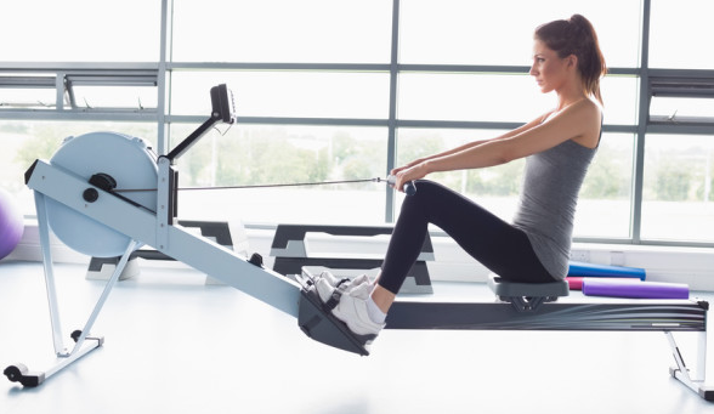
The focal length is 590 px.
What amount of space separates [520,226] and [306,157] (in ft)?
10.2

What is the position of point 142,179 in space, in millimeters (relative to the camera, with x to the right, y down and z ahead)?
(-735, -95, 2041)

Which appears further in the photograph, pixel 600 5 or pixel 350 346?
pixel 600 5

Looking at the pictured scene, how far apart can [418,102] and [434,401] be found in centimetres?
305

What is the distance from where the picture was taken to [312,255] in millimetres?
3733

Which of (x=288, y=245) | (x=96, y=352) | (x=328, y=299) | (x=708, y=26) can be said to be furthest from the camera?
(x=708, y=26)

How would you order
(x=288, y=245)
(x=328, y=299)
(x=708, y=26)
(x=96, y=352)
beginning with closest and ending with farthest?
(x=328, y=299), (x=96, y=352), (x=288, y=245), (x=708, y=26)

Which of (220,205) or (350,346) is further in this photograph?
(220,205)

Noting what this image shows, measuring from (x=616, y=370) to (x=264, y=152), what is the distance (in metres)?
3.22

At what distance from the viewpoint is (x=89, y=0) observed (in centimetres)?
493

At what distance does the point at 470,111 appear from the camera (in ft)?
14.8

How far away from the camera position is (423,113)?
15.0ft

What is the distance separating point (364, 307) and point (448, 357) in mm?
835

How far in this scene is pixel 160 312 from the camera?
9.93ft

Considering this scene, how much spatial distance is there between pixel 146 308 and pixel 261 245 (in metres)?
1.43

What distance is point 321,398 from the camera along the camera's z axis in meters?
1.90

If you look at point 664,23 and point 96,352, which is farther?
point 664,23

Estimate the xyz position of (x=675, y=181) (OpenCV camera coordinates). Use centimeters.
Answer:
(242, -19, 444)

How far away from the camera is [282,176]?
4.77 meters

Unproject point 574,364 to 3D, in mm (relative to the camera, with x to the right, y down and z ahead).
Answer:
(881, 638, 2360)

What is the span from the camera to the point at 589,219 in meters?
4.54

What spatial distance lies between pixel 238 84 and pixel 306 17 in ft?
2.47

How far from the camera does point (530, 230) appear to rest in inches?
69.3
